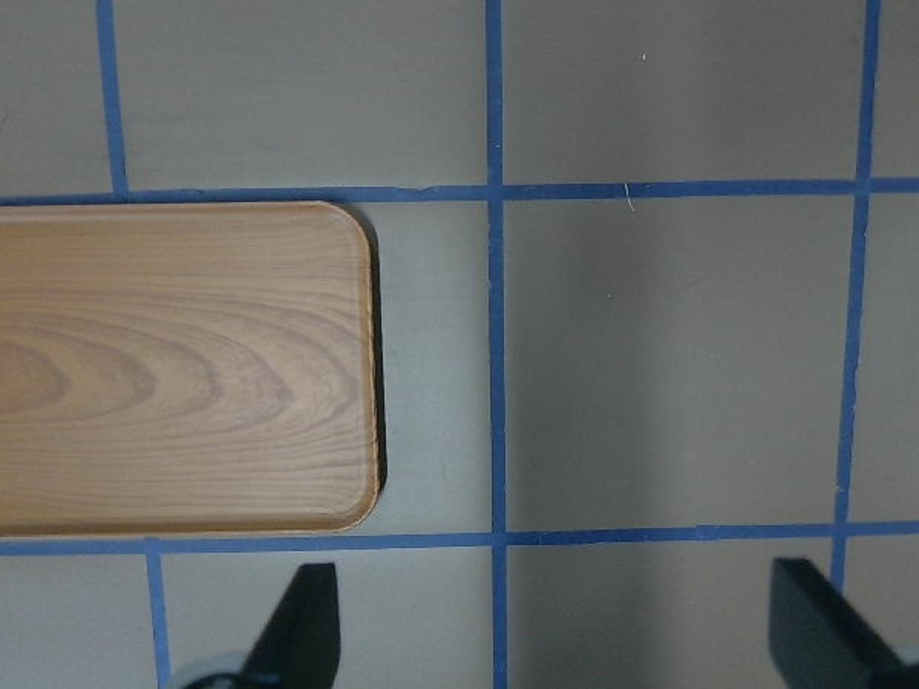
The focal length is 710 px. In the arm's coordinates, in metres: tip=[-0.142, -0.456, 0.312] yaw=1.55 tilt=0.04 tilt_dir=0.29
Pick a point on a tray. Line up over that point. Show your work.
Tray: pixel (189, 343)
Going straight down, the gripper lands at: (507, 341)
Offset right in the picture ≈ -0.212 m
Offset up in the picture ≈ 0.001 m
Picture right, in the arm's axes = (cos(yaw), sin(yaw)) = (cos(1.55), sin(1.55)) = (0.021, 1.000)
Picture up, in the arm's axes = (-sin(yaw), cos(yaw)) = (-1.000, 0.021)
Move = offset right * picture right + offset up * picture up = -0.212 * (0.021, 1.000) + 0.001 * (-1.000, 0.021) = (-0.005, -0.212) m
Goal = tip + move = (-0.142, -0.456) + (-0.005, -0.212) = (-0.147, -0.668) m
Distance to move = sqrt((-0.005)^2 + (-0.212)^2) = 0.212 m
Lined up before the move (within 0.02 m)? 0.212 >= 0.02, so no
